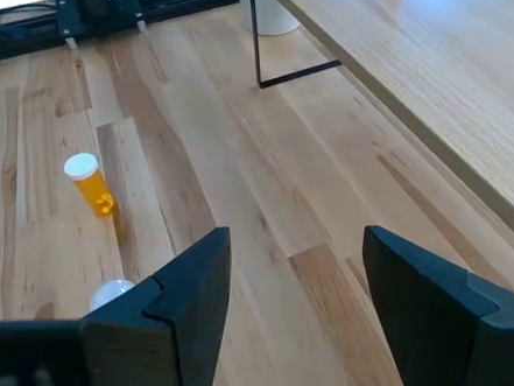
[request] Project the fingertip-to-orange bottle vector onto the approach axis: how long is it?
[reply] About 0.206 meters along the axis.
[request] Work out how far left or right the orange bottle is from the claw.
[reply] That's 0.164 meters to the left.
